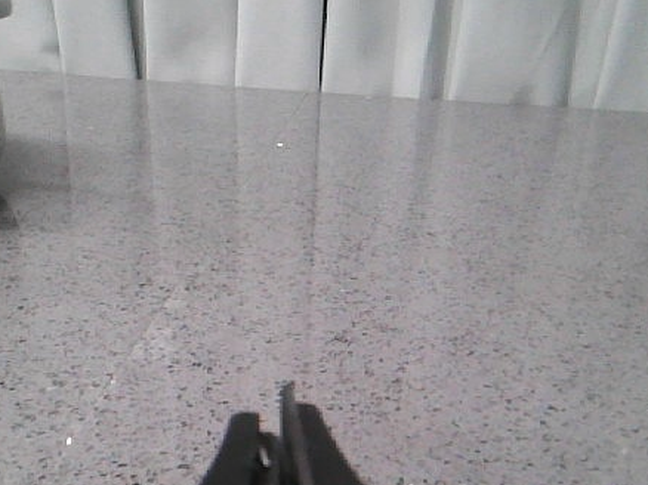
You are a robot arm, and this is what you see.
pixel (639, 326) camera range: 13.5 inches.
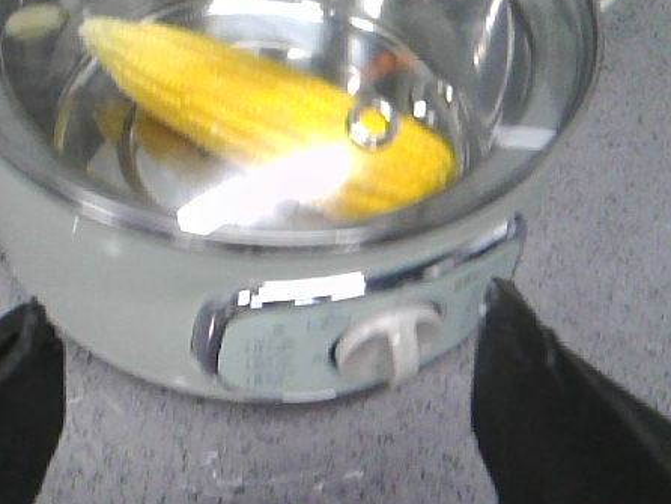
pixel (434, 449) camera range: 12.6 inches.
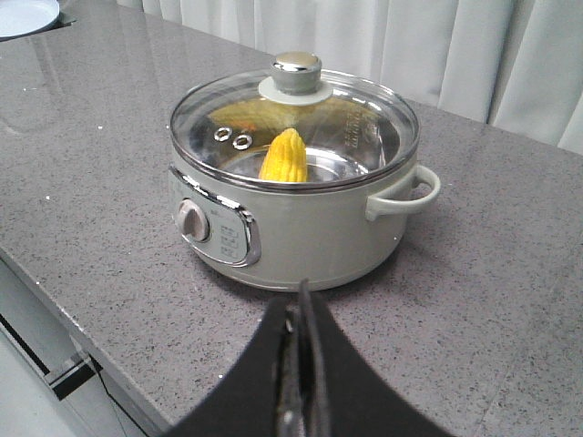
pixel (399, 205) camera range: 13.9 inches.
